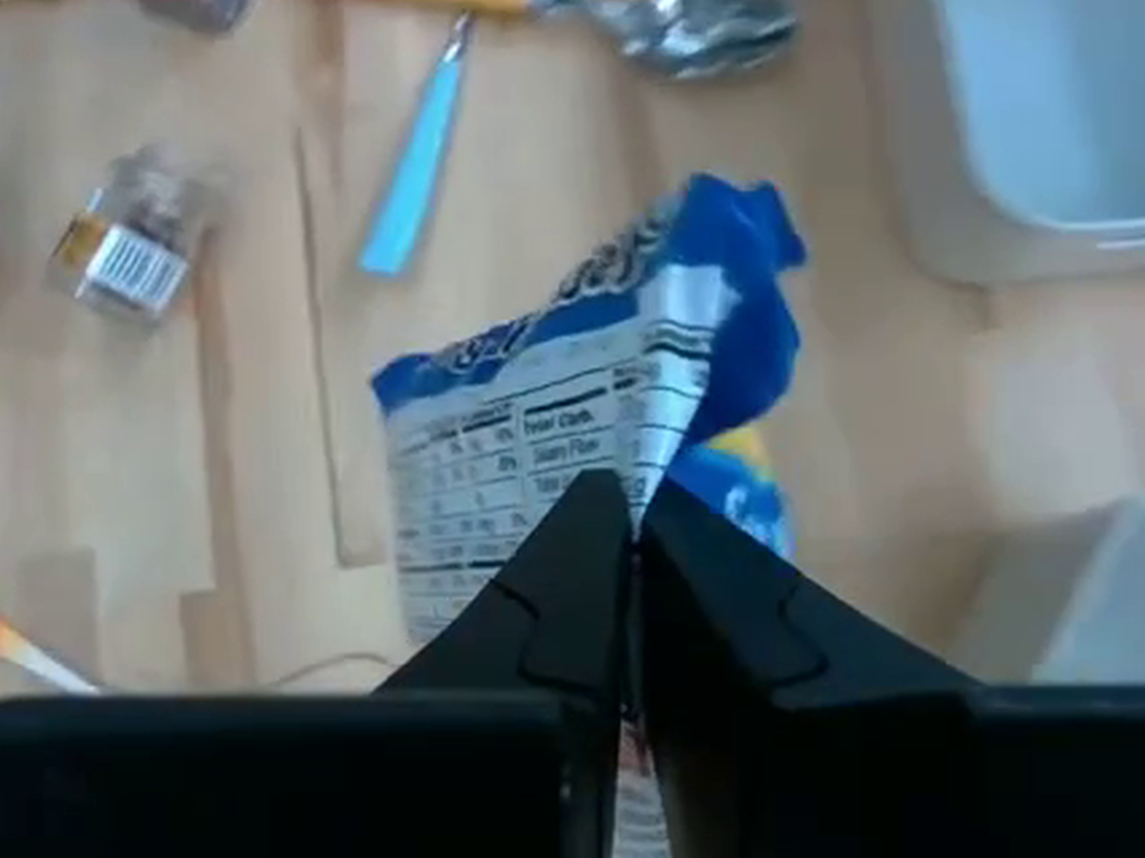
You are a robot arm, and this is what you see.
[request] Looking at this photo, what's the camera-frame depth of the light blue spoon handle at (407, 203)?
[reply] Around 308 mm
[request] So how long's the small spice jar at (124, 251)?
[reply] Around 55 mm
